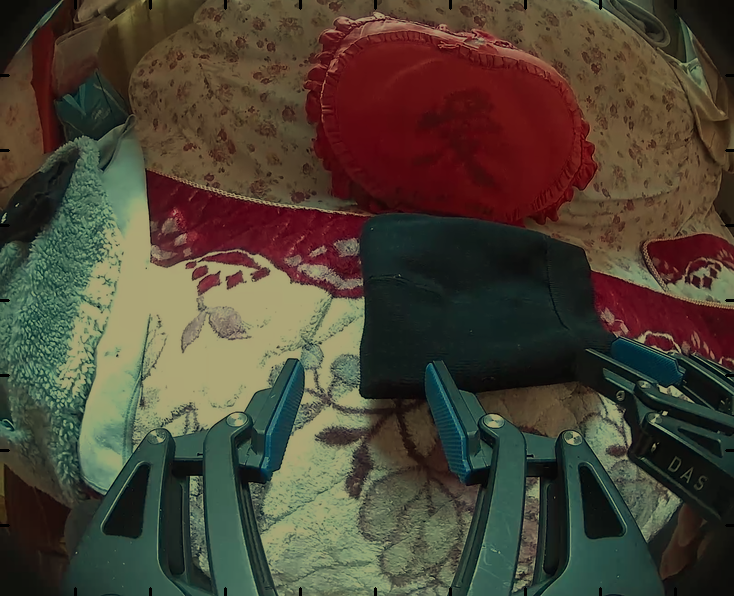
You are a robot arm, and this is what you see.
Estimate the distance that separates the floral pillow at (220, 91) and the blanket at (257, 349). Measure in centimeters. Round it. about 51 centimetres
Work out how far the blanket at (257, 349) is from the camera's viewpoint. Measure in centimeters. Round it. about 22 centimetres
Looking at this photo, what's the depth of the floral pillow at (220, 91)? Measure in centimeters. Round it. about 38 centimetres
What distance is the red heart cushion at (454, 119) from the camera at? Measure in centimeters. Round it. about 27 centimetres
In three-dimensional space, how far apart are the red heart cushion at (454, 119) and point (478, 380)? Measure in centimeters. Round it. about 29 centimetres
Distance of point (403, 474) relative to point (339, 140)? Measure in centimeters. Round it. about 37 centimetres
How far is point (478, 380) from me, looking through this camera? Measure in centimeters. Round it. about 15 centimetres
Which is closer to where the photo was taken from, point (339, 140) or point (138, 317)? point (138, 317)
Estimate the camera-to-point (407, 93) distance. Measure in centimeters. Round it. about 27 centimetres
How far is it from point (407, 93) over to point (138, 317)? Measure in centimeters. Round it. about 39 centimetres
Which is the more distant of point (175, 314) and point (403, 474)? point (175, 314)
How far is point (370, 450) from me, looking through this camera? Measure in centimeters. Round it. about 17 centimetres
